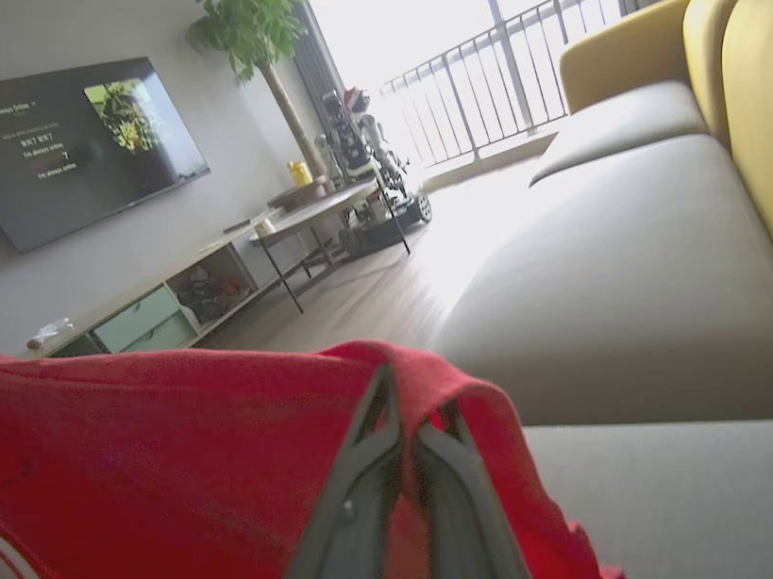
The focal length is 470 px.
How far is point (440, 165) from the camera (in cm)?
407.0
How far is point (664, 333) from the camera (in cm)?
60.4
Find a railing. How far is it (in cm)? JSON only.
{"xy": [479, 95], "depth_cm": 368.8}
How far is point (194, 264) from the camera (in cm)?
257.3
